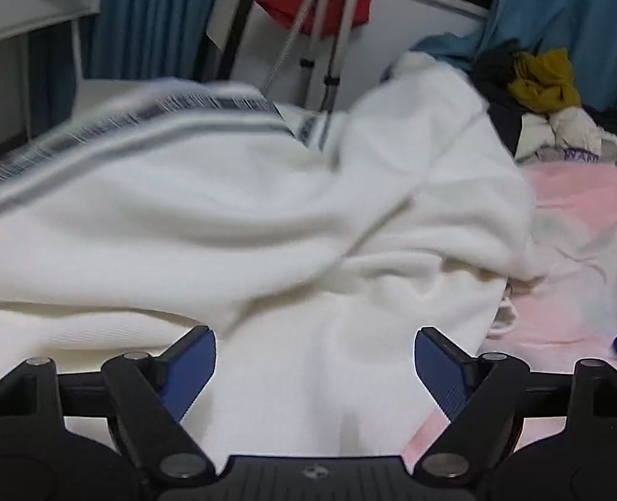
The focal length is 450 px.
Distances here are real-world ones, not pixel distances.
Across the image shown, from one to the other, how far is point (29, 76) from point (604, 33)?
256.0 centimetres

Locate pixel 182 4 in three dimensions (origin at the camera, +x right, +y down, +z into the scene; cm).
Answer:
(-53.1, -100.3, 160.2)

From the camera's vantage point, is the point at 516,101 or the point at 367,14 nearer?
the point at 516,101

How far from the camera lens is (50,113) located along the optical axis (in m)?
1.946

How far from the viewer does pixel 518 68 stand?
1.282 metres

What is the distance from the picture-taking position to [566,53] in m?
1.302

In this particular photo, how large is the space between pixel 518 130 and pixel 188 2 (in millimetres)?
1356

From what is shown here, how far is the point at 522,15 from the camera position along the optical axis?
1.276 metres

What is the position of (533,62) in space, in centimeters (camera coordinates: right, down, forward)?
(73.9, -61.1, 124.9)

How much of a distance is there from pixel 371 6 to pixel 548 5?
2.209 feet

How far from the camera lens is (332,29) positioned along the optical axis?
1498 millimetres

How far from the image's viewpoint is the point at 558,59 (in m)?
1.271

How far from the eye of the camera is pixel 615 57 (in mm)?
1269

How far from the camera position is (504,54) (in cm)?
133.0

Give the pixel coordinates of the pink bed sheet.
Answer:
(607, 230)

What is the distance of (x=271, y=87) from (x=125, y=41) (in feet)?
2.446

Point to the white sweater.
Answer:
[204, 218]
